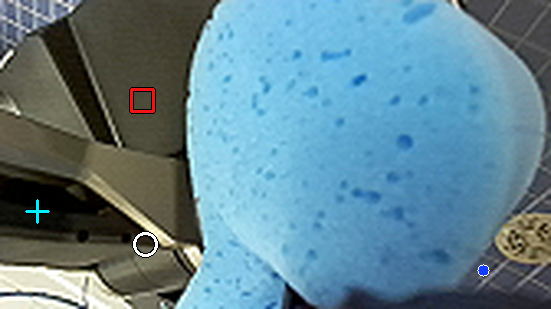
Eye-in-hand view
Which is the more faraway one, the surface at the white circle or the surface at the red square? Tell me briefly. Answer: I'd go with the surface at the red square.
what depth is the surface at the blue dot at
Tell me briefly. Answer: It's roughly 60.8 centimeters from the lens.
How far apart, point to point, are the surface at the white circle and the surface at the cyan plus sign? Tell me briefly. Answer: Looks like 7.9 centimeters.
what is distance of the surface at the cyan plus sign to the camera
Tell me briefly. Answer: Roughly 19.0 centimeters.
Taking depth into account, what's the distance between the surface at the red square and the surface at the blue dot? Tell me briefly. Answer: approx 74.1 centimeters
